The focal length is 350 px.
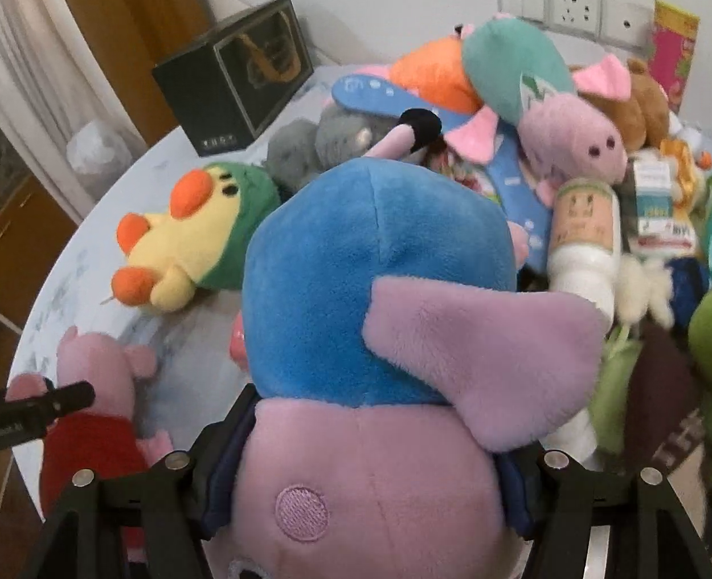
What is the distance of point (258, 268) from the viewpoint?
0.107 metres

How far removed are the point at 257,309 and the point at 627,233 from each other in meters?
0.277

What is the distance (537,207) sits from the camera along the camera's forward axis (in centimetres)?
24.7

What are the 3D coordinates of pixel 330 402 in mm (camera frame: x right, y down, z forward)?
(-7, 28, 85)

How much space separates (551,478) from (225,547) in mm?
83

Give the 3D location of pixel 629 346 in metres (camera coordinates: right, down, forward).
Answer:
(0.155, 0.032, 0.154)

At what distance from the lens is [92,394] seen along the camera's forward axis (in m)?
0.183

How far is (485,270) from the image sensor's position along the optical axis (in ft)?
0.304

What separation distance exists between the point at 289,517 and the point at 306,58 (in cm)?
67.9

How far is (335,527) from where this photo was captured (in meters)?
0.064

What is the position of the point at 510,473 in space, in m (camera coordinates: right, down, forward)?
(0.037, 0.044, 0.070)

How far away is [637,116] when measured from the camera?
230 millimetres

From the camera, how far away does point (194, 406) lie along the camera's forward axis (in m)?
0.262

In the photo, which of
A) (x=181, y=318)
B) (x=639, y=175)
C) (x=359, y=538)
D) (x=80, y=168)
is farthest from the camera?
(x=80, y=168)

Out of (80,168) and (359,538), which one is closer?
(359,538)

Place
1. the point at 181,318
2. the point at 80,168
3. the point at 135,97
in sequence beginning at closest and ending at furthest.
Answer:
the point at 181,318, the point at 135,97, the point at 80,168

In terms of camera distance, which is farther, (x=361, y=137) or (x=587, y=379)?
(x=361, y=137)

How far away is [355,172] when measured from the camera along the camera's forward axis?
9.8cm

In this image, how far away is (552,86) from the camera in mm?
206

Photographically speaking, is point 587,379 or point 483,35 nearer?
point 587,379

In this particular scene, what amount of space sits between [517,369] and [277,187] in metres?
0.273

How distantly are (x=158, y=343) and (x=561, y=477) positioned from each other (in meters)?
0.346

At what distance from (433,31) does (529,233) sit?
0.473m
